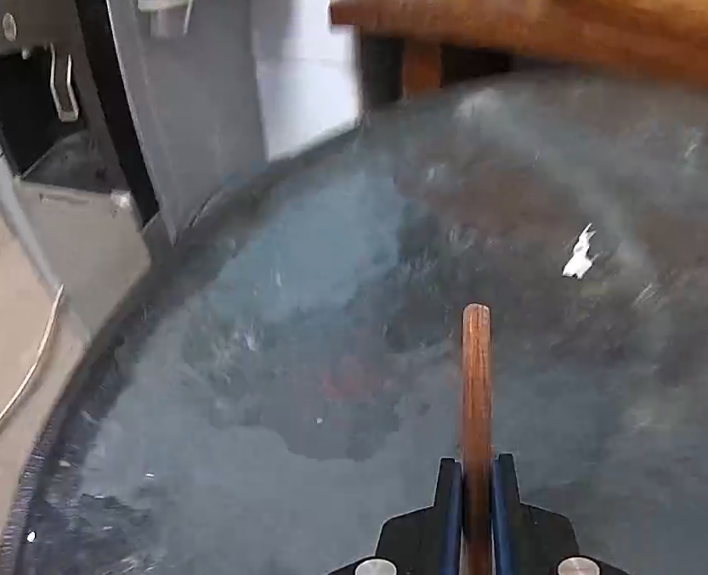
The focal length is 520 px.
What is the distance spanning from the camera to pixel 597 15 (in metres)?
0.483

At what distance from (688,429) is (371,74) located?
25.25 inches

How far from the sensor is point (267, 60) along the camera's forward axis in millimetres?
722

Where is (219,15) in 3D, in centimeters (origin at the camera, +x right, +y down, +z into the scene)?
(-19.7, -35.9, 61.7)

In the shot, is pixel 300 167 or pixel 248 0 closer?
pixel 300 167

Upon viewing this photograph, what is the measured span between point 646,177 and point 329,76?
534 millimetres

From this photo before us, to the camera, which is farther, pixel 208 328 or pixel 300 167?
pixel 300 167

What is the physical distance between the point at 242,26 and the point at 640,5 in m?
0.517

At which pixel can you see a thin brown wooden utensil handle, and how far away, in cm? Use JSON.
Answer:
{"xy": [475, 394], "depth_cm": 11.8}

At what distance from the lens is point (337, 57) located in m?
0.672

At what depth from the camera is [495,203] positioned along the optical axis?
255 mm

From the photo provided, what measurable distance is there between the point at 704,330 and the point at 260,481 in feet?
0.621

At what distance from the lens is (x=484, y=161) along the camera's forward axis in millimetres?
282

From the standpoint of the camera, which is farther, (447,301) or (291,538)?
(447,301)

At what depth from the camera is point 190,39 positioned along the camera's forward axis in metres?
0.588

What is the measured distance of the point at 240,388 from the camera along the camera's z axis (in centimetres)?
19.5

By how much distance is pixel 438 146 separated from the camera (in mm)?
296

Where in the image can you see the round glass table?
(309, 309)

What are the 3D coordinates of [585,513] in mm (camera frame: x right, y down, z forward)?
(72, 73, 144)
